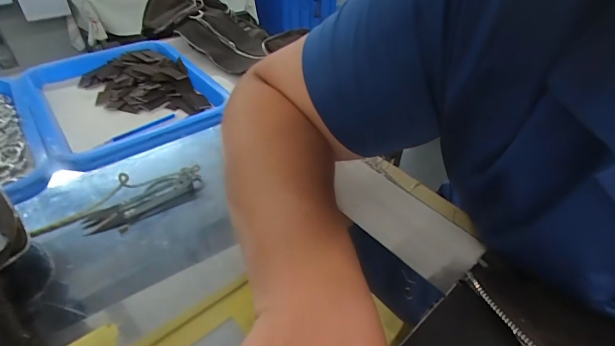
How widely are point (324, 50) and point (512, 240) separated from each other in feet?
0.708

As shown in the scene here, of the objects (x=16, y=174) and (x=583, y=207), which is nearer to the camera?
(x=583, y=207)

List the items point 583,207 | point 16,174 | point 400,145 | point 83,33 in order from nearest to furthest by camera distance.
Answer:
point 583,207, point 400,145, point 16,174, point 83,33

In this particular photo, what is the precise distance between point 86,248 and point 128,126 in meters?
0.219

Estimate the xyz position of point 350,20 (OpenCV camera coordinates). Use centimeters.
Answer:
(3.2, -11.5, 27.2)

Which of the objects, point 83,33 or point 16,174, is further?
point 83,33

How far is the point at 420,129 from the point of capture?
11.59 inches

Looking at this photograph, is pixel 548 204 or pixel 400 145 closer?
pixel 548 204

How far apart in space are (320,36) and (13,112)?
43.1cm

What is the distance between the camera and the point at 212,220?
1.129 feet

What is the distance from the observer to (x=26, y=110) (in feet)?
1.510

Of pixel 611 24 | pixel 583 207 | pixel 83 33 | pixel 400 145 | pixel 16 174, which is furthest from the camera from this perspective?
pixel 83 33

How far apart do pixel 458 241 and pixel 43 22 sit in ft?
7.469

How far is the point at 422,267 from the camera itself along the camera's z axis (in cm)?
32.9

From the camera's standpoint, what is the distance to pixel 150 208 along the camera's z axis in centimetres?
35.0

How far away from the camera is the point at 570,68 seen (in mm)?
195

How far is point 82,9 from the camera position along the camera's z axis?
1754mm

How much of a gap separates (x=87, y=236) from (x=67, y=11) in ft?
6.506

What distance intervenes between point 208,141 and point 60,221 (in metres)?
0.175

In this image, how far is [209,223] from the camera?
0.341 meters

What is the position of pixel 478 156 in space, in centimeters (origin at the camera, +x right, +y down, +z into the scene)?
(12.2, -1.2, 25.7)

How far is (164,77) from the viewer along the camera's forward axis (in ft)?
1.783

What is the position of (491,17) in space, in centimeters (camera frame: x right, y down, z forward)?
(10.3, -8.7, 20.1)
